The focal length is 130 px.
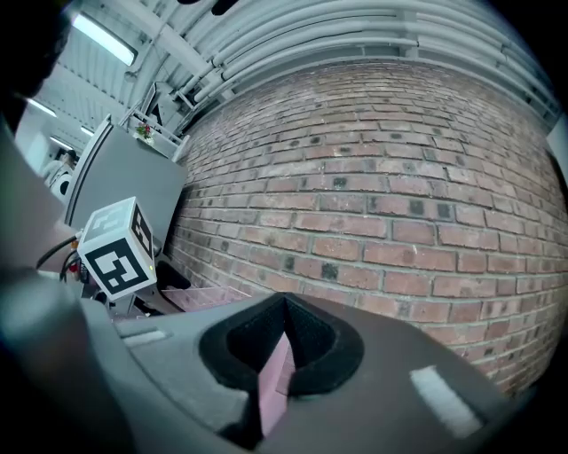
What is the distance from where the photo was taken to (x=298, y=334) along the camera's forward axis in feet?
0.270

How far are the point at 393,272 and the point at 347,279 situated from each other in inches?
4.15

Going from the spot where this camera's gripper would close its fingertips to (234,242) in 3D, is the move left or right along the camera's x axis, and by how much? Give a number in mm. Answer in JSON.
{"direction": "left", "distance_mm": 160}

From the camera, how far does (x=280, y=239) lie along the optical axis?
0.376m

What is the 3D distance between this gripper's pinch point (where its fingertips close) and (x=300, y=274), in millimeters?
236

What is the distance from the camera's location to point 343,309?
0.075m

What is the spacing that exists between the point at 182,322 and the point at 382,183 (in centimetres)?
42.0

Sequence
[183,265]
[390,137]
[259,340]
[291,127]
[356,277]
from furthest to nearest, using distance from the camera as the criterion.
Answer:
[183,265], [291,127], [390,137], [356,277], [259,340]

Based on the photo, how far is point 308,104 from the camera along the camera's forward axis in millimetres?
493

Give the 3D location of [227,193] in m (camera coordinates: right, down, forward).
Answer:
(-0.236, -0.143, 0.540)

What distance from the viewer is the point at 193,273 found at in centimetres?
51.8

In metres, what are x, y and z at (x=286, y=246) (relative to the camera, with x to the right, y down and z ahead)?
(0.009, 0.054, 0.361)

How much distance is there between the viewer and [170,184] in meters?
0.586

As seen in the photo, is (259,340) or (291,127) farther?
(291,127)

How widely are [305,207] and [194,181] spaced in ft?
2.516

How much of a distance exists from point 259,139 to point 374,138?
472 mm

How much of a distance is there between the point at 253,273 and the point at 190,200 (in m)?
0.627

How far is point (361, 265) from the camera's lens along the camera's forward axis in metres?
0.271

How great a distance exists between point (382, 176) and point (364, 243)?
0.615 ft

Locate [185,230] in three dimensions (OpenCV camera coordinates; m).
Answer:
(-0.532, 0.021, 0.637)

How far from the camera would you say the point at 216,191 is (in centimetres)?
58.8

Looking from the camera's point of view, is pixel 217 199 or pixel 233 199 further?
pixel 217 199

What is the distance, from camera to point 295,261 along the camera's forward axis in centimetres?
34.0

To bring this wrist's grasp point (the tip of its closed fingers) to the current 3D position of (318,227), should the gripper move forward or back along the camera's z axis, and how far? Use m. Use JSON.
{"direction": "forward", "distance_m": 0.231}

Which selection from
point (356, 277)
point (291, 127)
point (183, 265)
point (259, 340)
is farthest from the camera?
point (183, 265)

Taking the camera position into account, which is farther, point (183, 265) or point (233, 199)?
point (183, 265)

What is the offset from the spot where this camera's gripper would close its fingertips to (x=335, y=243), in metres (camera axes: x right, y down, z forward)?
(0.133, -0.014, 0.203)
